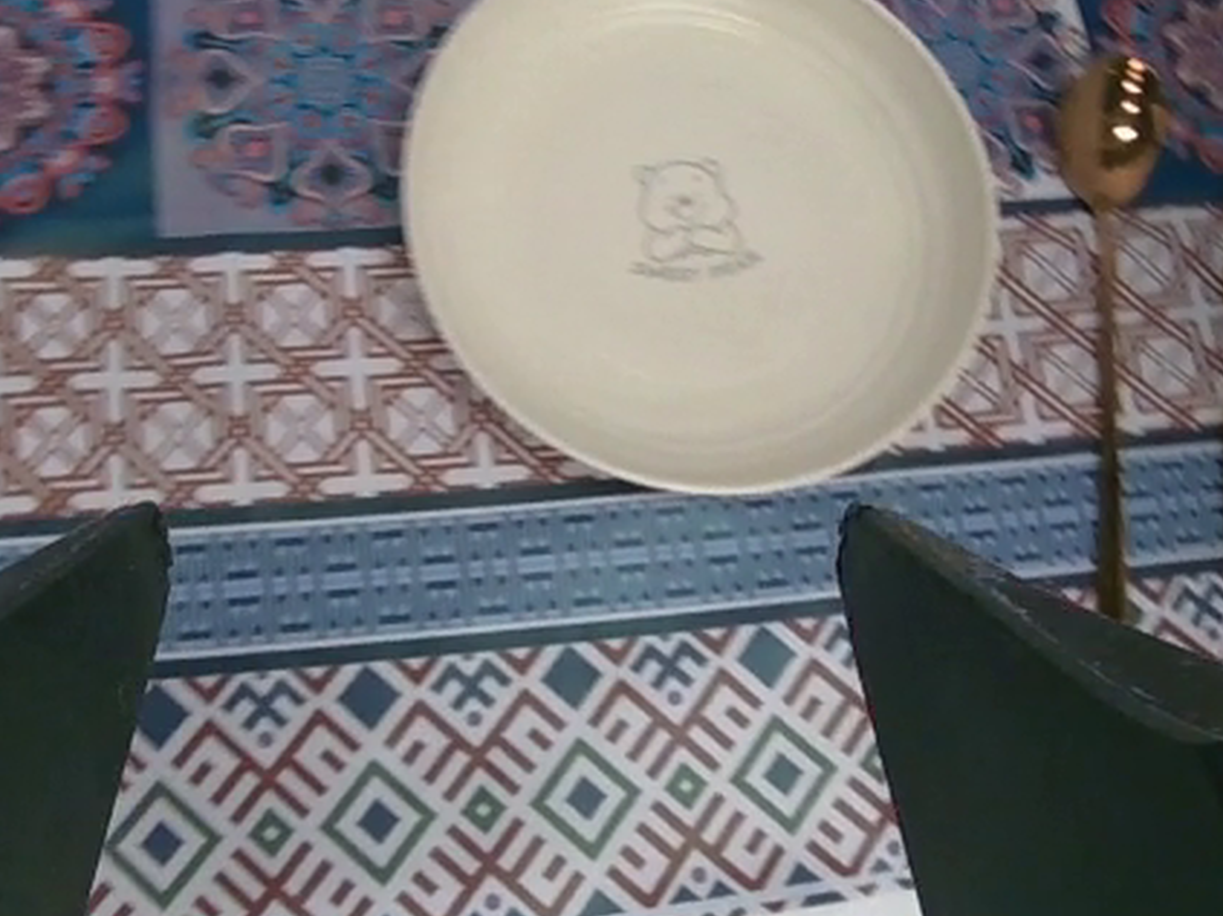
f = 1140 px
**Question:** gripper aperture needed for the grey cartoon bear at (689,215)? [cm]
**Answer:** 3.3 cm.

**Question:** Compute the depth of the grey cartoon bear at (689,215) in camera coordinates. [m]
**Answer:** 0.390 m.

